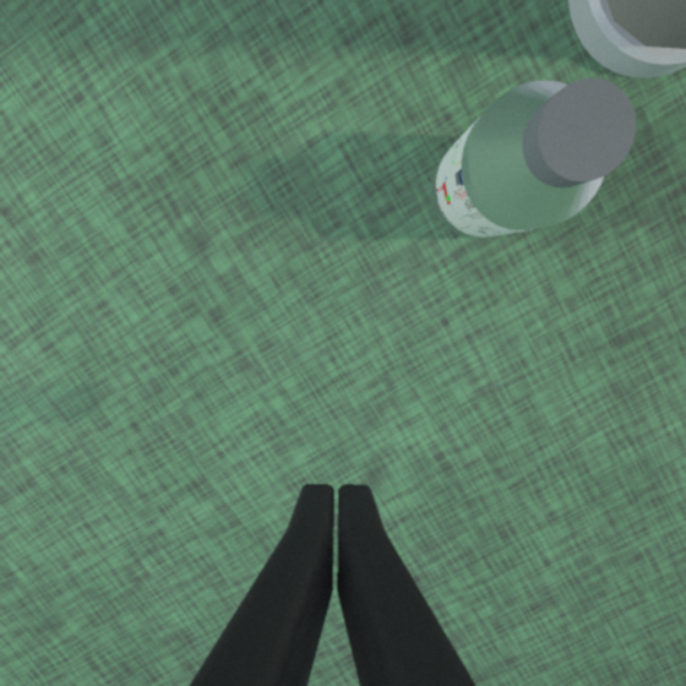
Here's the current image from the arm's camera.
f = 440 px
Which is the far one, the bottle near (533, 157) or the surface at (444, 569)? the surface at (444, 569)
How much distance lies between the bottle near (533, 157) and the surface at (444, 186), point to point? 7.7 cm
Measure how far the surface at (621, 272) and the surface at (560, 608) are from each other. 22.7 cm
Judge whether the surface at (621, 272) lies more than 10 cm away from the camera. yes
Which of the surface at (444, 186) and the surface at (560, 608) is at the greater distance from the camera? the surface at (560, 608)
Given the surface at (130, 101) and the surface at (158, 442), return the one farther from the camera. the surface at (158, 442)
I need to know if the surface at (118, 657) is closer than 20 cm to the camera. no
